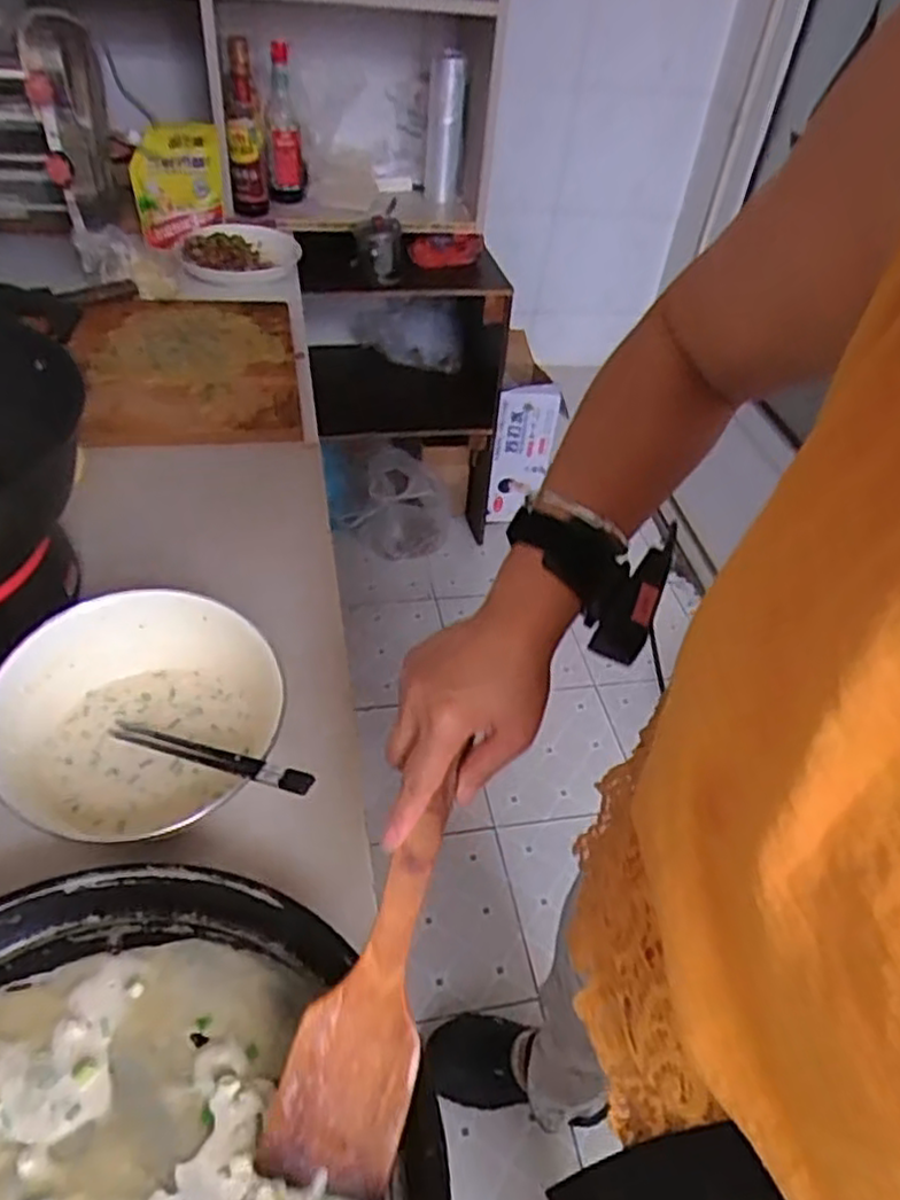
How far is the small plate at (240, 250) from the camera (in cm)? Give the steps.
Edges: (179, 255), (301, 252)
Actual size ≈ 20.4 cm
Apparent size = √((301 − 179)² + (255 − 252)²) = 122 px
Focal length ≈ 770 px
Distance = focal length × actual size / apparent size = 770 × 20.4 / 122 = 128.8 cm
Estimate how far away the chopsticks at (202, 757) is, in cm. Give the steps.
Edges: (111, 730), (312, 786)
Actual size ≈ 14.8 cm
Apparent size = √((312 − 111)² + (786 − 730)²) = 209 px
Distance = focal length × actual size / apparent size = 770 × 14.8 / 209 = 54.5 cm
